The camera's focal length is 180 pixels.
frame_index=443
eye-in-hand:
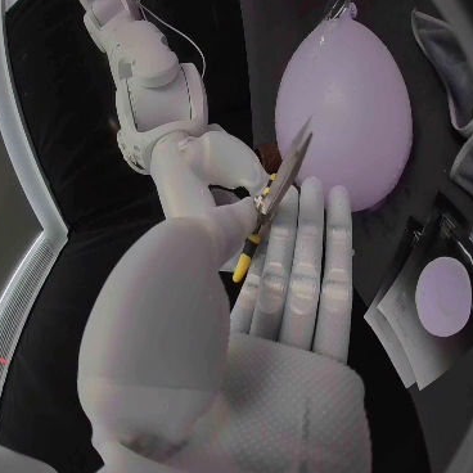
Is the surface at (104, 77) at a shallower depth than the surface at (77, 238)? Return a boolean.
true

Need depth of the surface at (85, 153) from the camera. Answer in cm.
90.0 centimetres

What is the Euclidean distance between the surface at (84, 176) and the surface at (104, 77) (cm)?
61.7 centimetres

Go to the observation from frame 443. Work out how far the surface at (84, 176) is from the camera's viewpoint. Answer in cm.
97.0 centimetres

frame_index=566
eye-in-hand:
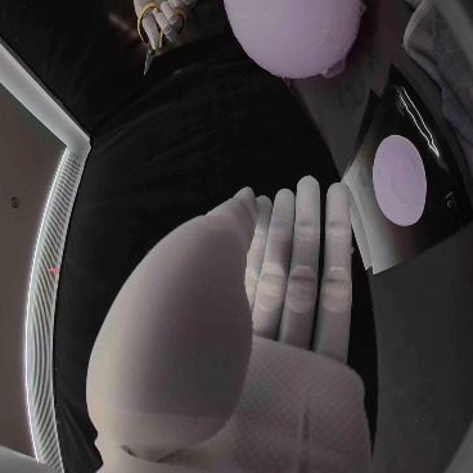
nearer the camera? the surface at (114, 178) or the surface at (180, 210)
the surface at (180, 210)

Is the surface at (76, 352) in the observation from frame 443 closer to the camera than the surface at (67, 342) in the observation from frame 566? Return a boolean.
true

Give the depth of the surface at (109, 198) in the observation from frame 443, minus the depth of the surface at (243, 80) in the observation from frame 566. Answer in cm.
25.4 centimetres

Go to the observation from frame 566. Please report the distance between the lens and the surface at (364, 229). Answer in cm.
23.7 centimetres

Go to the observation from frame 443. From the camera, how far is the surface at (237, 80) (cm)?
101.4 centimetres

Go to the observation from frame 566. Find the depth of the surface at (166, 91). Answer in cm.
105.1 centimetres

